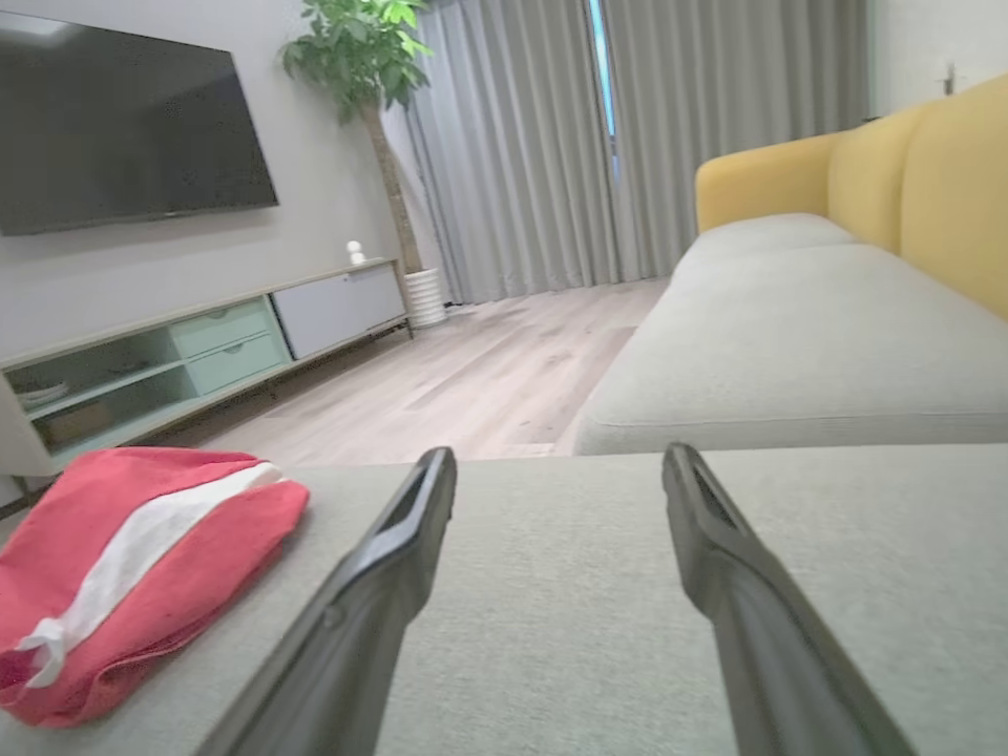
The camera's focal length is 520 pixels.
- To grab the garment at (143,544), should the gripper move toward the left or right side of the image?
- left
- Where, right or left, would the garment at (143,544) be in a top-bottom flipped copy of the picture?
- left
